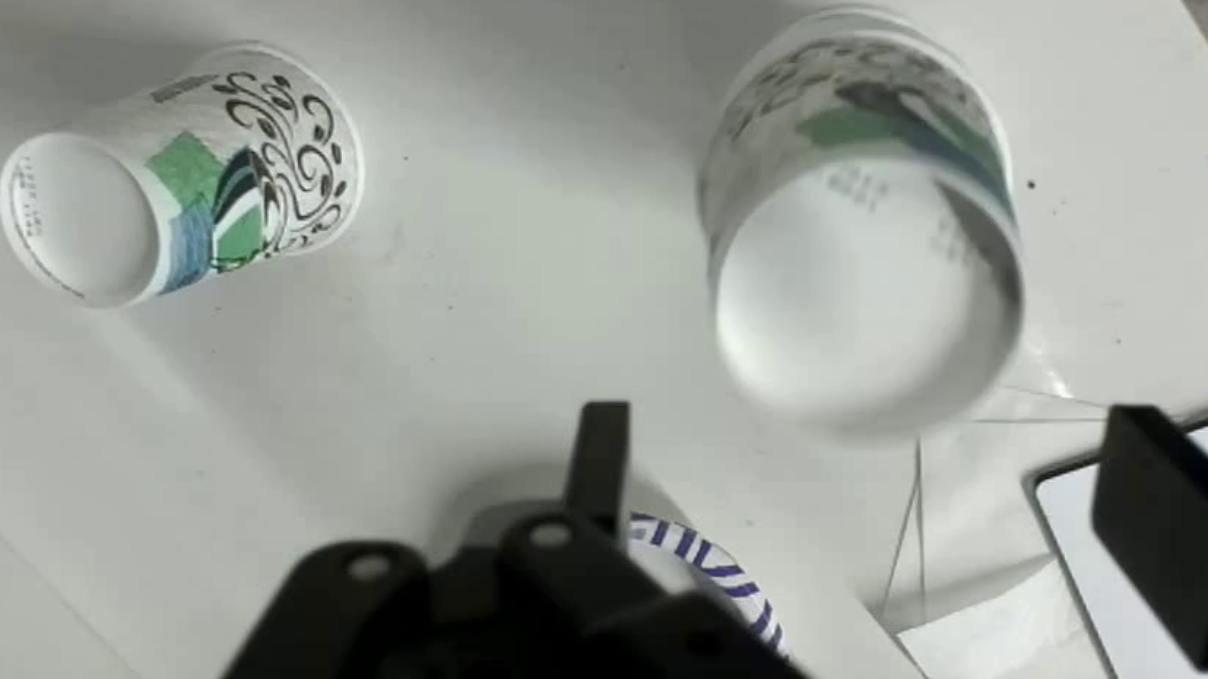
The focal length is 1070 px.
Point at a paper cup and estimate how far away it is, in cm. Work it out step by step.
Pixel: (197, 180)
Edge pixels: (25, 263), (345, 112)
Size in the image = sqrt((345 - 25)**2 + (263 - 112)**2) = 354 px
Real size ~ 12.9 cm
Depth = focal length * real size / size in the image = 1070 * 12.9 / 354 = 39.0 cm
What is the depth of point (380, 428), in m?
0.49
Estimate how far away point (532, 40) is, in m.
0.41
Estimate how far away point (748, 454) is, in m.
0.46
